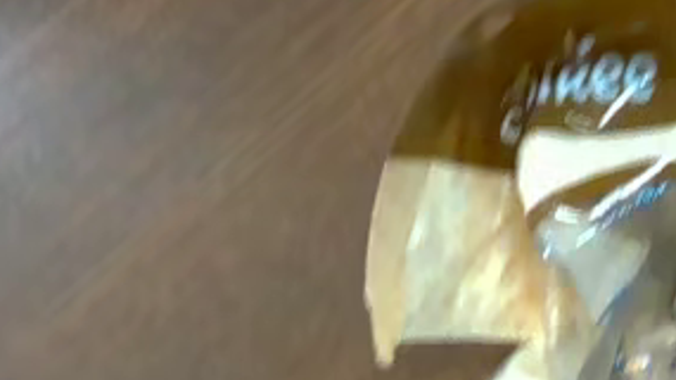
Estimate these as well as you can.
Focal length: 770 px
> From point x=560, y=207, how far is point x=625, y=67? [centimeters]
approx. 3 cm
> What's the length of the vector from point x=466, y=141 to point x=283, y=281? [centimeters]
approx. 10 cm
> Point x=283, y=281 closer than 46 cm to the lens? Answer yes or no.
yes
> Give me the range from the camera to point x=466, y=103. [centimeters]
approx. 17 cm
